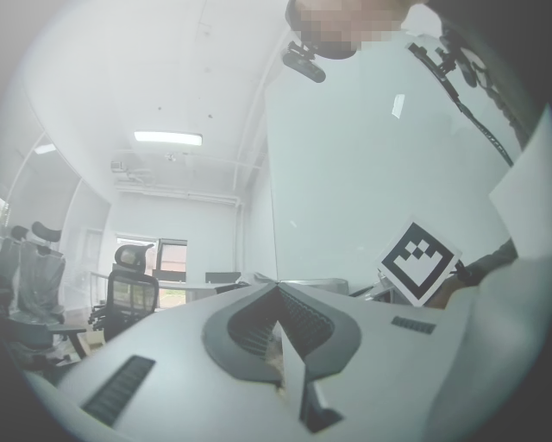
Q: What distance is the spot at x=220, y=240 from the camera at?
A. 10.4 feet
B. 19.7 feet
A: A
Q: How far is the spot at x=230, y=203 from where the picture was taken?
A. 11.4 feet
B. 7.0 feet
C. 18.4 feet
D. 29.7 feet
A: A
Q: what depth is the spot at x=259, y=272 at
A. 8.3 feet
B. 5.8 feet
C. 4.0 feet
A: A
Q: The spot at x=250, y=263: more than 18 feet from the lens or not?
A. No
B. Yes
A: A
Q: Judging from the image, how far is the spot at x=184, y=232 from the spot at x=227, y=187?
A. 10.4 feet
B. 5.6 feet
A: B
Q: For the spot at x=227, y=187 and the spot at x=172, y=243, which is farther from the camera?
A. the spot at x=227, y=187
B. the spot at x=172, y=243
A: A
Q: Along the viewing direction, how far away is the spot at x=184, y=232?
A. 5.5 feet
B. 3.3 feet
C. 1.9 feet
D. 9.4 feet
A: D
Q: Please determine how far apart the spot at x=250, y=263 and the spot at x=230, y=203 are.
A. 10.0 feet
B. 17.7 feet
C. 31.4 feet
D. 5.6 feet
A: D
